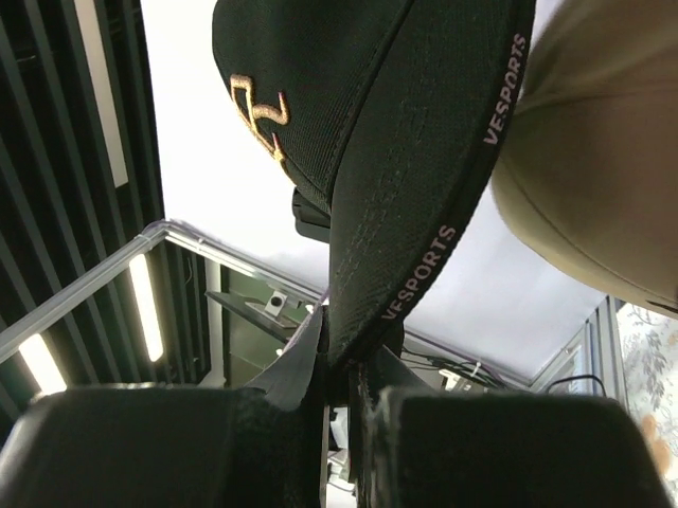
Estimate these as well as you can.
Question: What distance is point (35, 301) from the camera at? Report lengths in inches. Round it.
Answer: 84 in

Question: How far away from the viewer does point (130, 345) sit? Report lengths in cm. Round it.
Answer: 300 cm

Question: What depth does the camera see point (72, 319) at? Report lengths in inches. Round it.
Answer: 94 in

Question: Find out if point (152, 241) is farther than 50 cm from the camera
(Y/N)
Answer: Y

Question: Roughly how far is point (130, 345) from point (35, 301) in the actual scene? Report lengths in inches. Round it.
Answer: 38 in

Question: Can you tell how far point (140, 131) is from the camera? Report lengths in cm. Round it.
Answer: 237 cm

